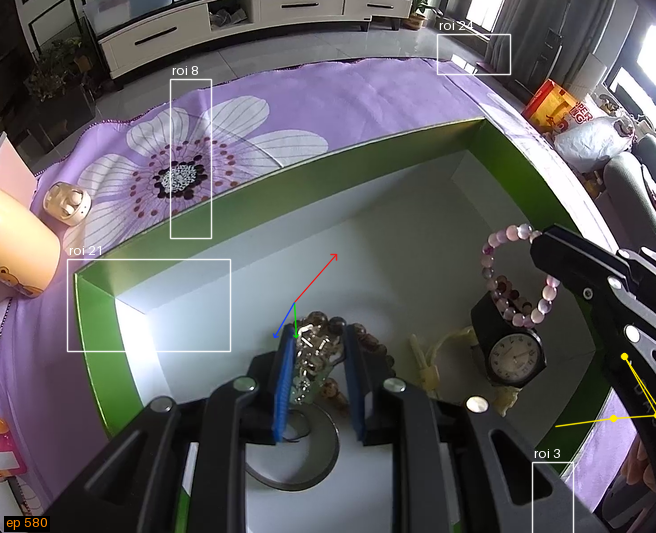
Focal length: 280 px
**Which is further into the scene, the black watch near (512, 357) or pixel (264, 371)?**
The black watch near (512, 357).

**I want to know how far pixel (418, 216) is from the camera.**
202 millimetres.

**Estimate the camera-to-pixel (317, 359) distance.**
142 millimetres.

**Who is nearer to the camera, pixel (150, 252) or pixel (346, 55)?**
Pixel (150, 252).

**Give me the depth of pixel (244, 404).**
72 millimetres.

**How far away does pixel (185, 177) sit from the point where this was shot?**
202 millimetres.

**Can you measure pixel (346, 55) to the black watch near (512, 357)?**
1627 millimetres.

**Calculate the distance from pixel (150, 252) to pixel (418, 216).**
182 millimetres.

